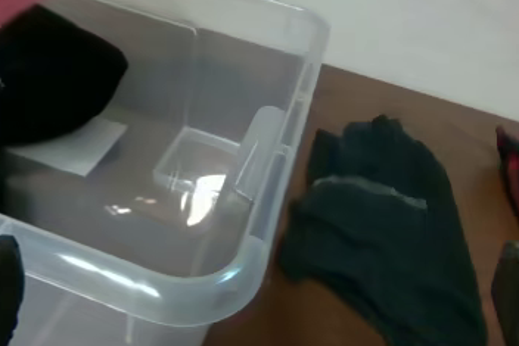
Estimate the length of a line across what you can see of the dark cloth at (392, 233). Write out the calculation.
Actual size ≈ 12.2 cm
Edge pixels: (297, 201), (469, 259)
Size in pixels = sqrt((469 - 297)^2 + (259 - 201)^2) = 182 px
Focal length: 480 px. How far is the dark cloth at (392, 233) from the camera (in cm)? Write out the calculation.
Depth = focal length * actual size / size in pixels = 480 * 12.2 / 182 = 32.2 cm
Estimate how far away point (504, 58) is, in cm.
57.7
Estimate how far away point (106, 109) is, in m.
0.410
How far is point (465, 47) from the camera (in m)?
0.579
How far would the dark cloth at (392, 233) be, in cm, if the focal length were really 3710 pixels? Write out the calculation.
Depth = focal length * actual size / size in pixels = 3710 * 12.2 / 182 = 248.7 cm
